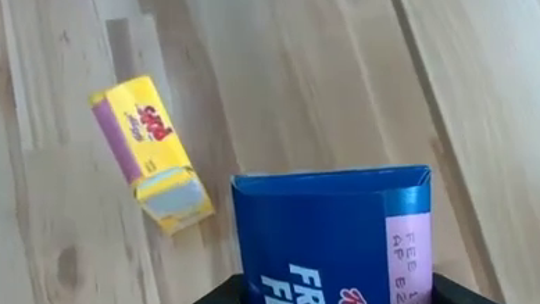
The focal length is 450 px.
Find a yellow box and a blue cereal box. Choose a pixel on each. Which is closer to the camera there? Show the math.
Yellow box: at (128, 107), depth ~ 26.7 cm
Blue cereal box: at (335, 236), depth ~ 8.4 cm
Comparison: 8.4 < 26.7
Closer to the camera: blue cereal box
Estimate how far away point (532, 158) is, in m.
0.261
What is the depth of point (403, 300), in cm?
8.7
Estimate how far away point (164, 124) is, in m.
0.269
